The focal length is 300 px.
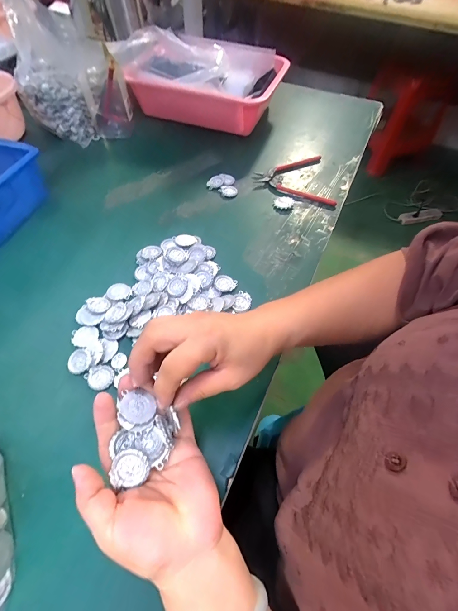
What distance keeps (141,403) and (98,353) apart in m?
0.121

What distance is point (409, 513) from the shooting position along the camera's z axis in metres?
0.168

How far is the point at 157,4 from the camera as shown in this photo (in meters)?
1.424

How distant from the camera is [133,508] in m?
0.201

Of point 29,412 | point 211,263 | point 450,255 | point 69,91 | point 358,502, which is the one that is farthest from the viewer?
point 69,91

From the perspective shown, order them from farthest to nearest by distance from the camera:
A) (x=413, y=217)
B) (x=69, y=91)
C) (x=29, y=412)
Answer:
1. (x=413, y=217)
2. (x=69, y=91)
3. (x=29, y=412)

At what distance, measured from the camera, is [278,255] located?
0.435m

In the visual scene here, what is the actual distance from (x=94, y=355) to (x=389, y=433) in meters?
0.296

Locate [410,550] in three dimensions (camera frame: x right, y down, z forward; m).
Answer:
(0.095, 0.128, 0.156)

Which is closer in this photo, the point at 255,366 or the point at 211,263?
the point at 255,366

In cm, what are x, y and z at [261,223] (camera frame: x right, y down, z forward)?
(5.2, -13.1, 47.6)

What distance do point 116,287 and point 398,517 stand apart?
36.1cm

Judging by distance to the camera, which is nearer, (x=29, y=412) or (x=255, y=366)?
(x=255, y=366)

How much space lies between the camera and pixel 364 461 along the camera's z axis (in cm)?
20.5

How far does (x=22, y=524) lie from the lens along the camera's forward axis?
0.262 metres

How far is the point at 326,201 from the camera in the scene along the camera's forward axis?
0.498m

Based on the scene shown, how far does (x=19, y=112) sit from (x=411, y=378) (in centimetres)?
73.8

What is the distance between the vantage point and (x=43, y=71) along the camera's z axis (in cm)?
55.3

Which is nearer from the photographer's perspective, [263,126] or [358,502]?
[358,502]

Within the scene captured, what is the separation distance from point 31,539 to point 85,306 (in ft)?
0.760

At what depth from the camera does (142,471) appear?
22.7 cm

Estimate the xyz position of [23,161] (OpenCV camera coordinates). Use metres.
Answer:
(-0.307, -0.214, 0.445)

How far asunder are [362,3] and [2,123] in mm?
1518
